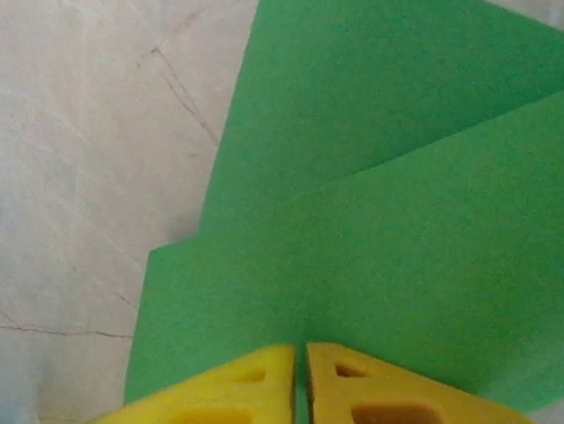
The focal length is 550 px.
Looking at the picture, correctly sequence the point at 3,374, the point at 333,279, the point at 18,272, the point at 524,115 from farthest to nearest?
the point at 3,374
the point at 18,272
the point at 333,279
the point at 524,115

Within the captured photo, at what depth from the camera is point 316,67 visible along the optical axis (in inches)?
3.12

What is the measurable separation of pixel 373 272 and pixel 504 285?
1.9 centimetres

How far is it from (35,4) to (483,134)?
8.6 cm

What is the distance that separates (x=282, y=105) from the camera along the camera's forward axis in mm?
84

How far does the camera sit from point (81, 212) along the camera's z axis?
0.387 feet

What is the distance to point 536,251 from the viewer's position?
6.9cm

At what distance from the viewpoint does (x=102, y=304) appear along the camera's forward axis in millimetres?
126

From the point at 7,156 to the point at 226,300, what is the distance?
0.064 meters

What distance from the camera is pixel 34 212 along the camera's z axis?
0.126 meters

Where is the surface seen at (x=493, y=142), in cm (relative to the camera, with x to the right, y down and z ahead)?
(2.7, -0.9, 6.9)

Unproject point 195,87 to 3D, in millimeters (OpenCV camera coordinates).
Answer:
(-15, -21, 92)

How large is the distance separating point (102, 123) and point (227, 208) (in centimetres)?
3.1

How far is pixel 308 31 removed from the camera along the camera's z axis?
0.078 metres

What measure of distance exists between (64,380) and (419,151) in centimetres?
11.5

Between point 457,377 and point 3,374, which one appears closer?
point 457,377

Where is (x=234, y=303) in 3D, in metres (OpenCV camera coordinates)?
(-0.008, 0.016, 0.099)

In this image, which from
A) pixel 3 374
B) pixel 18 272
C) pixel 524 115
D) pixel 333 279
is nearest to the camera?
pixel 524 115

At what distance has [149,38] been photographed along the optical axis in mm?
93

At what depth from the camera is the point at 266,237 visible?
0.300 feet

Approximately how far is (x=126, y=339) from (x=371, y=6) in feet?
0.300

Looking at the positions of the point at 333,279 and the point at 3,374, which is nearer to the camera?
the point at 333,279

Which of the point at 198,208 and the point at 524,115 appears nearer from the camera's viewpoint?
the point at 524,115
